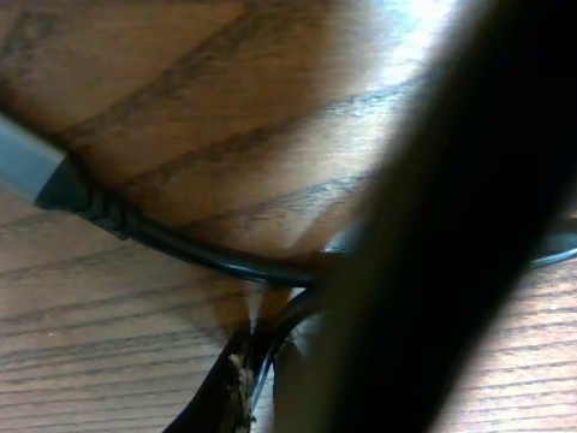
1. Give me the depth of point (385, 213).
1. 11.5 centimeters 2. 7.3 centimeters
2. 7.3 centimeters
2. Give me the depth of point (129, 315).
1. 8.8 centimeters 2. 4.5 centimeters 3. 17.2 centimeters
1. 8.8 centimeters
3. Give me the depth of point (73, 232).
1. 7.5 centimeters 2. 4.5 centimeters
1. 7.5 centimeters
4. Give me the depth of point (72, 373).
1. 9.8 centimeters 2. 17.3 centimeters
1. 9.8 centimeters
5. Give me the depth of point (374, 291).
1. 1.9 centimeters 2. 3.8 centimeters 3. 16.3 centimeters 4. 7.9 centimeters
4. 7.9 centimeters
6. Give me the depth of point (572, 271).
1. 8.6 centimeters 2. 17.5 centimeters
1. 8.6 centimeters
